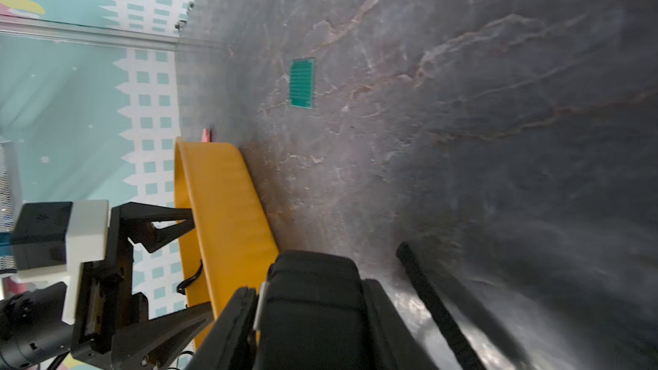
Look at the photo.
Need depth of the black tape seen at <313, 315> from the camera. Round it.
7 cm

